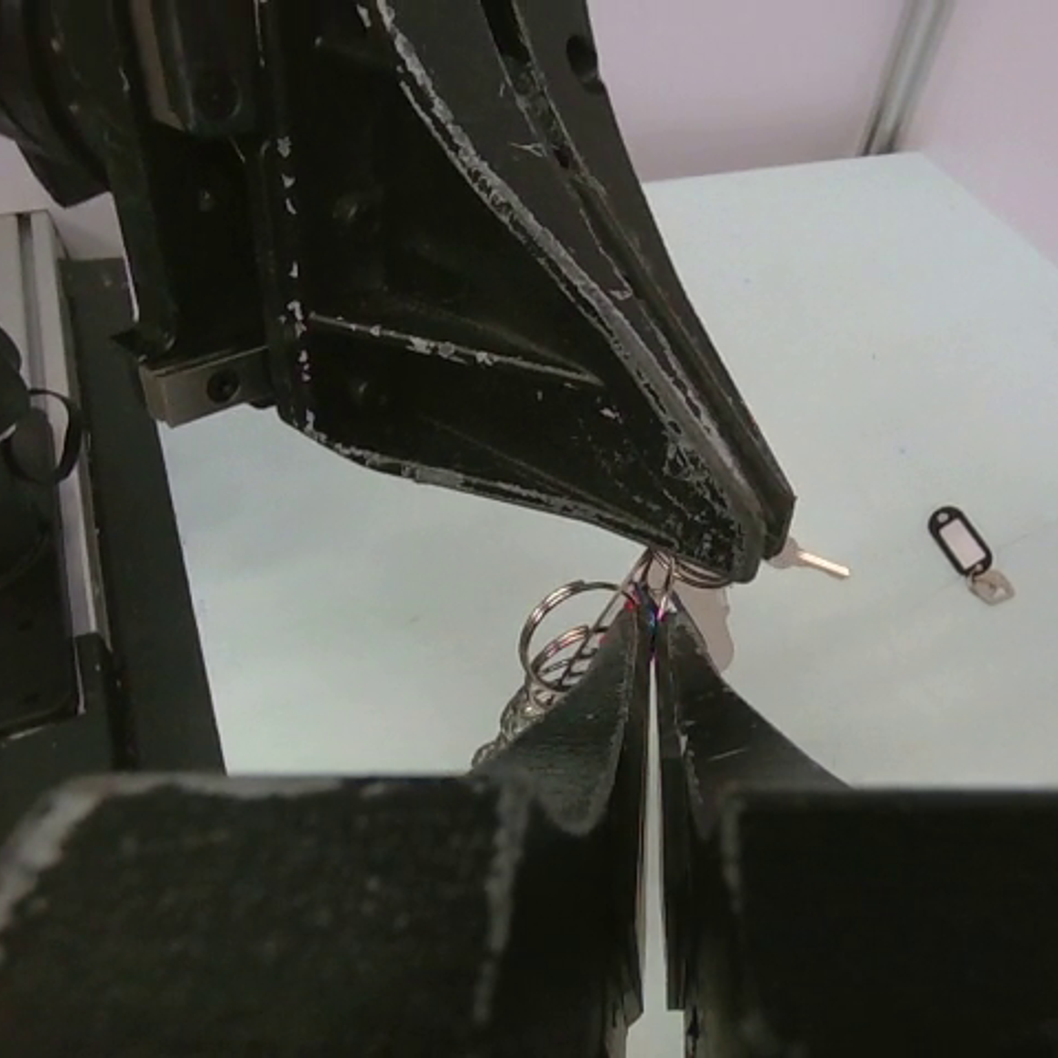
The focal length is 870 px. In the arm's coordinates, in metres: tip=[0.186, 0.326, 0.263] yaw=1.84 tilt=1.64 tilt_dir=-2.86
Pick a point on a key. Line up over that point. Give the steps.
Key: pixel (823, 565)
Where the gripper would land: (653, 631)
Error right in the picture ≈ 0.122 m
Error up in the picture ≈ 0.230 m
Picture right, in the arm's axes = (cos(yaw), sin(yaw)) = (cos(1.84), sin(1.84)) = (-0.266, 0.964)
Picture up, in the arm's axes = (-sin(yaw), cos(yaw)) = (-0.964, -0.266)
Move = error right × picture right + error up × picture up = 0.122 × (-0.266, 0.964) + 0.230 × (-0.964, -0.266) = (-0.254, 0.056) m
Target = tip + move = (0.186, 0.326) + (-0.254, 0.056) = (-0.068, 0.382) m
Distance to move = √((-0.254)² + 0.056²) = 0.260 m
Lined up before the move (within 0.02 m)? 0.260 ≥ 0.02, so no
